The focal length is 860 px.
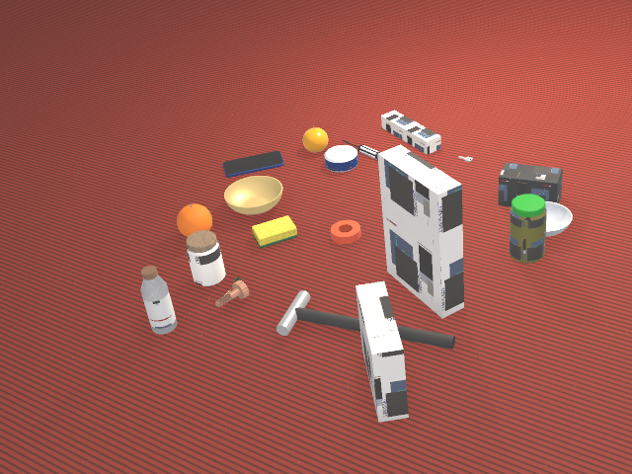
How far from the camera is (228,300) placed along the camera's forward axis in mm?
1766

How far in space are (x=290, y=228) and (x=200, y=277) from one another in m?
0.243

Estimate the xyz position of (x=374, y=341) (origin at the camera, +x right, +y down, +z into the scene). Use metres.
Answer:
(0.096, 0.171, 1.408)

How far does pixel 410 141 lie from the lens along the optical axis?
222.9 cm

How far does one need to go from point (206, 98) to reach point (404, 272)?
3.666ft

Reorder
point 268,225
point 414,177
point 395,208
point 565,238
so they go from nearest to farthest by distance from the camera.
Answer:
point 414,177 < point 395,208 < point 565,238 < point 268,225

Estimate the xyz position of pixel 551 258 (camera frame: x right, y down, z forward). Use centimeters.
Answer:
(48.9, 4.4, 178.7)

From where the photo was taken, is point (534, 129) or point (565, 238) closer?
point (565, 238)

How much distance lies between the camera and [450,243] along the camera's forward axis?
1.583 meters

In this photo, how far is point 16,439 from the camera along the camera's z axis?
5.046ft

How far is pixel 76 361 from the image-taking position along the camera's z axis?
1.691 m

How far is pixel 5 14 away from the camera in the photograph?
136.16 inches

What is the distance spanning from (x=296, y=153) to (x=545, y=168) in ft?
2.173

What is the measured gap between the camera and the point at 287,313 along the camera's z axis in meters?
1.697

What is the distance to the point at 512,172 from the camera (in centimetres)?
193.0

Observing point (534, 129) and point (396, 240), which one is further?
point (534, 129)

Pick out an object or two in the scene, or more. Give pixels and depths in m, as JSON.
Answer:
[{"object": "box", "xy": [382, 352], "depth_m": 1.385}]

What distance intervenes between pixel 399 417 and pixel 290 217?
68.4 centimetres
